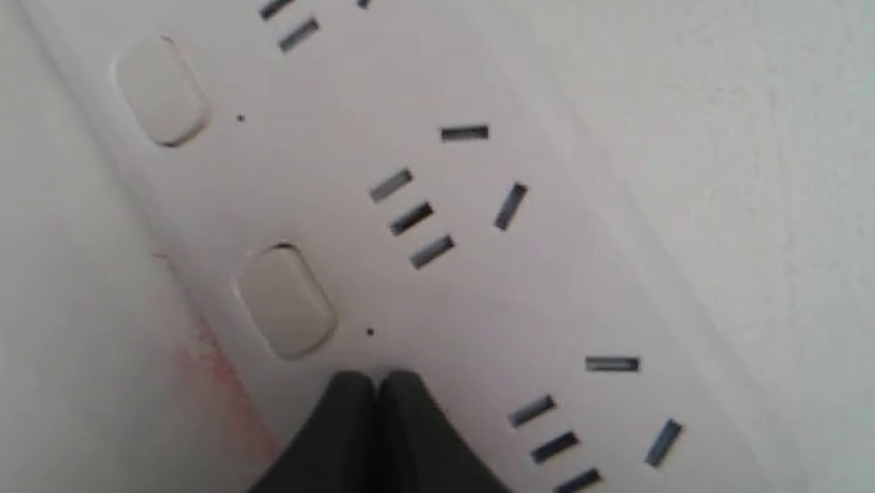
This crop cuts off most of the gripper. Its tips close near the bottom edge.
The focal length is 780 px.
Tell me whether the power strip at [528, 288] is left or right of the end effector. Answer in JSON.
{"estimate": "right"}
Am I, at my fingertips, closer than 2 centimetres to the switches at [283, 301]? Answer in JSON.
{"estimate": false}
